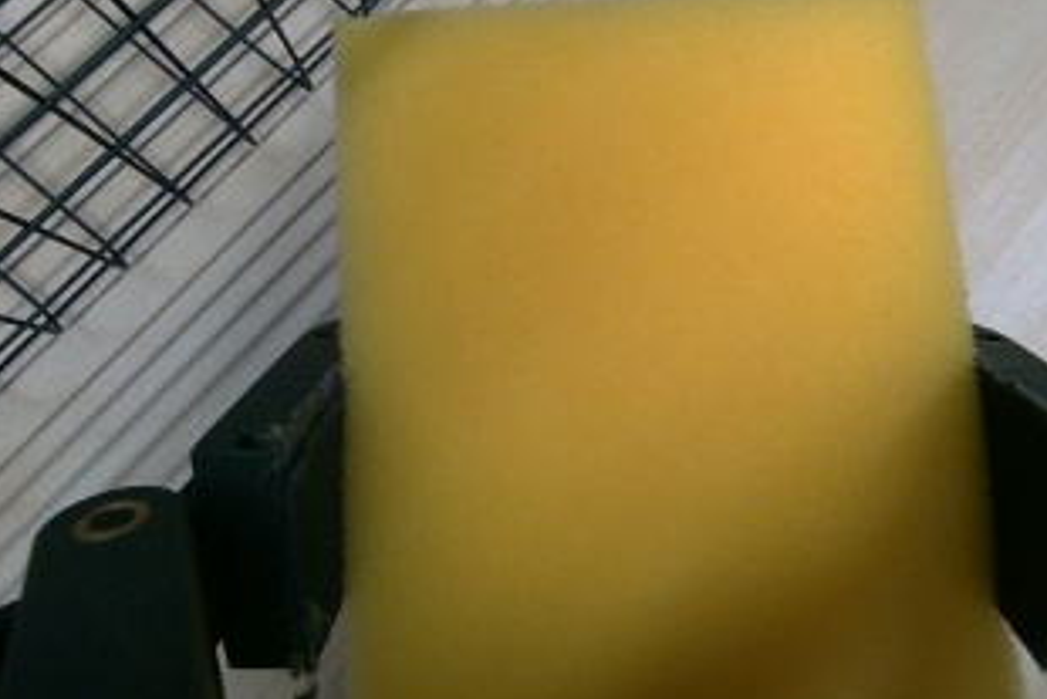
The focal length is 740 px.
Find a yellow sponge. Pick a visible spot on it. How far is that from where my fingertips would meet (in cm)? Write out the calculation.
Where the fingertips would meet: pixel (643, 356), depth ≈ 11.4 cm
Yellow sponge: pixel (667, 525), depth ≈ 6.9 cm
Forward = object depth − fingertip depth = 6.9 − 11.4 = -4.5 cm
Right of the fingertips ≈ -0.2 cm
Down from the fingertips ≈ 1.3 cm
Total distance = √(forward² + right² + down²) = √((-4.5)² + (-0.2)² + 1.3²) = 4.7 cm
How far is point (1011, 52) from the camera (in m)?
0.127
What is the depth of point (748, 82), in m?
0.071
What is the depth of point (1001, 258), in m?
0.120
